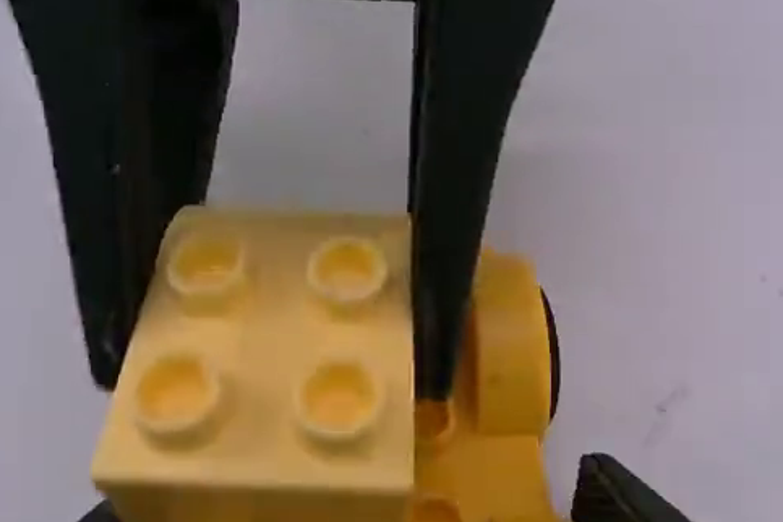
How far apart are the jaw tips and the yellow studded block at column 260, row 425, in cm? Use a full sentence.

The distance from the fingertips to the yellow studded block at column 260, row 425 is 3.5 cm.

